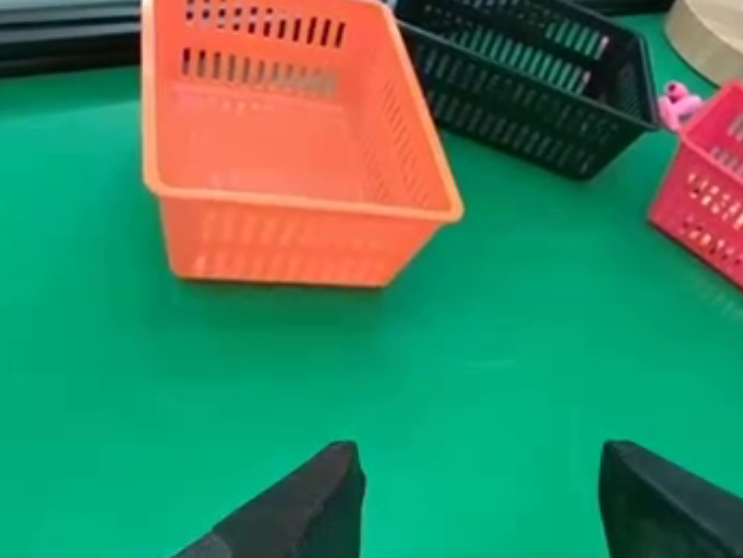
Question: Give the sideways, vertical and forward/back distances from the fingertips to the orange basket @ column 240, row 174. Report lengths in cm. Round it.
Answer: 9 centimeters to the left, 2 centimeters up, 23 centimeters forward

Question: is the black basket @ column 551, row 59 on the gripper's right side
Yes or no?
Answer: Yes

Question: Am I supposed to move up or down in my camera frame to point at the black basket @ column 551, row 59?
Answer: Up

